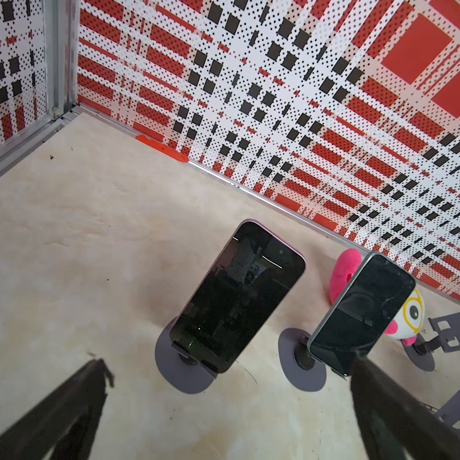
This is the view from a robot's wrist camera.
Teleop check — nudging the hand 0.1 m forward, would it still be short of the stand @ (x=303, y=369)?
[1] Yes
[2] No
[1]
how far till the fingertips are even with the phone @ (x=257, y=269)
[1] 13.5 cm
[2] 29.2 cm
[1]
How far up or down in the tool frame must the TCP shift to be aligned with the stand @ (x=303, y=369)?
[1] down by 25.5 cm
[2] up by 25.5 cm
[1]
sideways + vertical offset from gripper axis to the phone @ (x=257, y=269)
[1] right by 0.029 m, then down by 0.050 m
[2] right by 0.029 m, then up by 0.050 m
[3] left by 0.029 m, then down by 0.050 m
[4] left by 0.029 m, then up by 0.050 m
[1]
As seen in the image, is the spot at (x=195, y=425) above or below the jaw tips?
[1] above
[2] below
[2]
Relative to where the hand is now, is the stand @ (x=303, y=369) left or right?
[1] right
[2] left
[1]
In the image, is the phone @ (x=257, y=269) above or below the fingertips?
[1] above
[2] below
[1]
